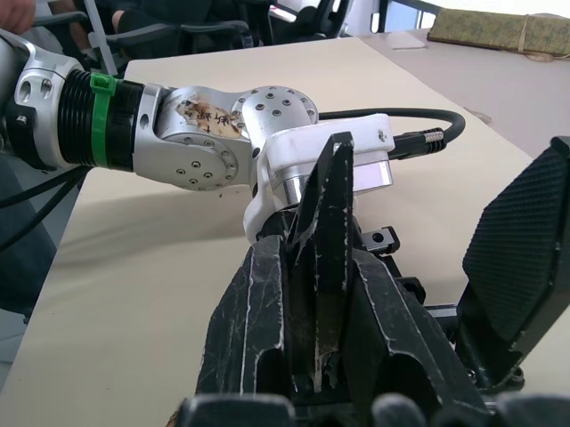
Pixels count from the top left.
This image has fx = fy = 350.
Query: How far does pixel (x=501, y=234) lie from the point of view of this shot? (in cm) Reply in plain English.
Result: Pixel (x=501, y=234) is at a depth of 8.7 centimeters.
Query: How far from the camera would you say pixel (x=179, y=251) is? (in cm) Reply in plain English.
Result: The depth of pixel (x=179, y=251) is 23.8 centimeters.
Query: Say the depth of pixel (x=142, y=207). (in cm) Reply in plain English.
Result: The estimated depth of pixel (x=142, y=207) from the camera is 27.4 centimeters.
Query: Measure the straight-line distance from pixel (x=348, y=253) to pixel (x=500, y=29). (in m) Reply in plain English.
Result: A string stretched from pixel (x=348, y=253) to pixel (x=500, y=29) would measure 0.613 meters.
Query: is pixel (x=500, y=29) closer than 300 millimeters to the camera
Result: No.
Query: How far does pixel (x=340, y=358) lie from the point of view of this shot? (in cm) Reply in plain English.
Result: From the viewpoint of this photo, pixel (x=340, y=358) is 8.0 centimeters away.
